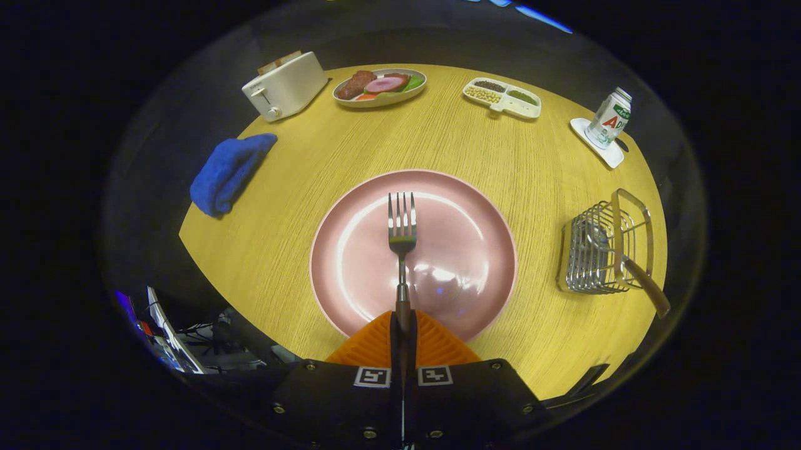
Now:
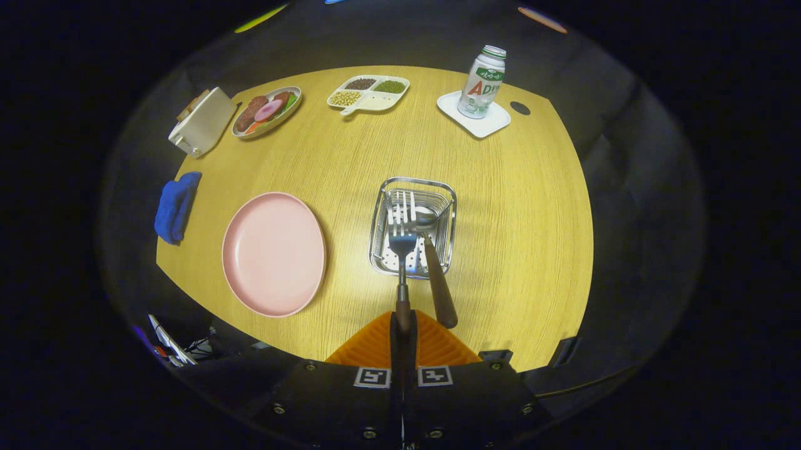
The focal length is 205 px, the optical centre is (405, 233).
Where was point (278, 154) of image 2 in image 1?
[410, 131]
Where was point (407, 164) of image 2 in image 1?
[569, 178]
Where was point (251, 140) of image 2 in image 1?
[361, 110]
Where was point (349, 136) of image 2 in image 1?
[502, 134]
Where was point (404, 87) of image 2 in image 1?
[537, 102]
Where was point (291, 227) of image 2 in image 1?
[447, 224]
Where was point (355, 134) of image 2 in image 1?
[508, 133]
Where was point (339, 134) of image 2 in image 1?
[489, 129]
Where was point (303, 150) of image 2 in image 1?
[448, 135]
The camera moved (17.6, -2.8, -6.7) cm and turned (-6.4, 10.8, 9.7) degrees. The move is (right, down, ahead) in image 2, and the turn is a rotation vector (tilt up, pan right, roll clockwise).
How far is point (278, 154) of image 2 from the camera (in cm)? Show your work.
Match in image 1: (410, 131)
Lens distortion: too large to triangulate
Depth by eye ~ 32.5 cm
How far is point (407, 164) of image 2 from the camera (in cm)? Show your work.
Match in image 1: (569, 178)
Lens distortion: too large to triangulate
Depth by eye ~ 32.2 cm
